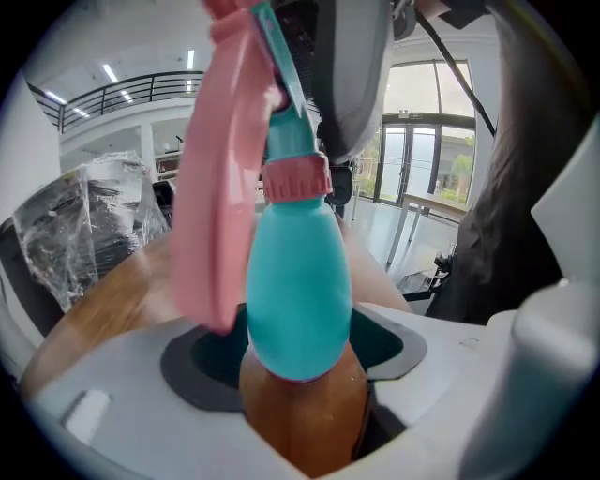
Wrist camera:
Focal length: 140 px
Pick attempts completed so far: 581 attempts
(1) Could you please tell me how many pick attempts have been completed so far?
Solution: So far, 581 attempts have been completed.
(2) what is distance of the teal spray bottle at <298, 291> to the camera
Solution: Seen from the camera, the teal spray bottle at <298, 291> lies at a depth of 8 centimeters.
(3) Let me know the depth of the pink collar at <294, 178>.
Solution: From where the picture was taken, the pink collar at <294, 178> is about 7 centimeters away.
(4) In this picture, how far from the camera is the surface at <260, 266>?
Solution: The depth of the surface at <260, 266> is 8 centimeters.
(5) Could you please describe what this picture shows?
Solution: A wide-angle camera view shows a teal and pink spray bottle held close up above a brown surface, in a bright room with glass doors and an upper railing.
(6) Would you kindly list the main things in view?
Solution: Spray bottle, gripper, plastic-wrapped item, glass doors, railing
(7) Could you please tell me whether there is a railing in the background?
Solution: Yes, there is.
